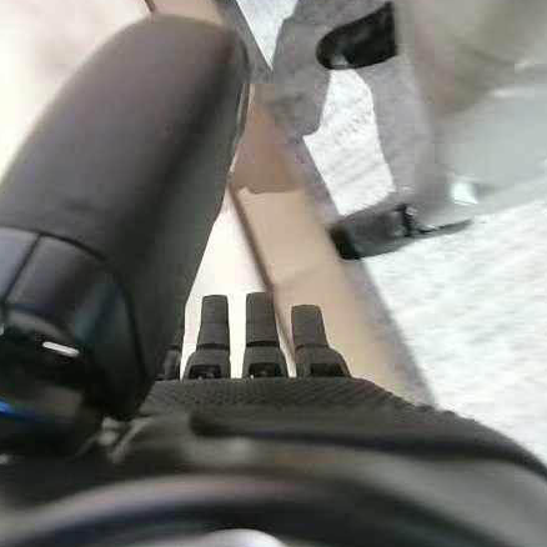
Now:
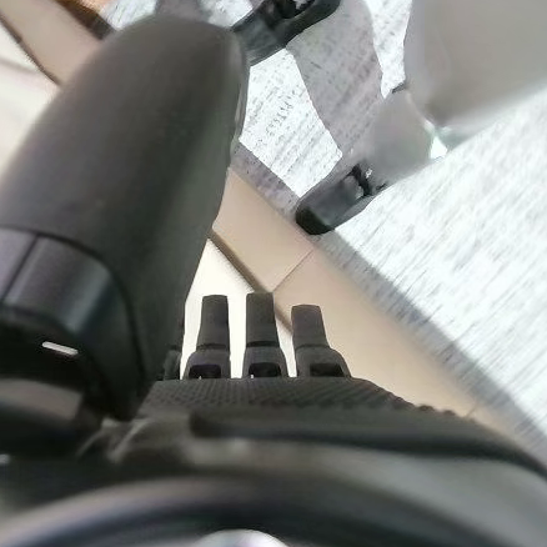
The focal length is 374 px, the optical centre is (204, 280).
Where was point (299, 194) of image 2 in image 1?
[341, 211]
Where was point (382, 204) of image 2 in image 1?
[418, 251]
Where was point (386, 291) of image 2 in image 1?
[391, 340]
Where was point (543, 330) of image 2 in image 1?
[537, 438]
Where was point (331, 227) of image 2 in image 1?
[360, 256]
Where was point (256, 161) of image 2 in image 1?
[311, 166]
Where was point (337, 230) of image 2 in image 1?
[365, 260]
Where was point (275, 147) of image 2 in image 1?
[335, 159]
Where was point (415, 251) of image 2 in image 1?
[435, 310]
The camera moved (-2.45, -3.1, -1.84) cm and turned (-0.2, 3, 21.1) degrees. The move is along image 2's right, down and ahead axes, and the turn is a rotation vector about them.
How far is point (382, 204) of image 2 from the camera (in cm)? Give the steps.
Same point in image 1: (418, 251)
Lens distortion: small
Corrected for the turn = (418, 251) rotated by (0.2, -3, -21.1) degrees = (369, 181)
Shift in y = 181 − 204 = -23 px
Pixels from centre = 181 − 280 = -99 px
Depth = (focal length × move down − pixels from centre × move ahead) / shift = (374 × (-3.1) − (-99) × (-1.84)) / (-23) = (-1159.4 − 182.16) / (-23) = -1341.56 / (-23) = 58.3 cm
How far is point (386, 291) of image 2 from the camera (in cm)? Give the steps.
Same point in image 1: (391, 340)
Lens distortion: small
Corrected for the turn = (391, 340) rotated by (0.2, -3, -21.1) degrees = (376, 271)
Shift in y = 271 − 291 = -20 px
Pixels from centre = 271 − 280 = -9 px
Depth = (focal length × move down − pixels from centre × move ahead) / shift = (374 × (-3.1) − (-9) × (-1.84)) / (-20) = (-1159.4 − 16.56) / (-20) = -1175.96 / (-20) = 58.8 cm
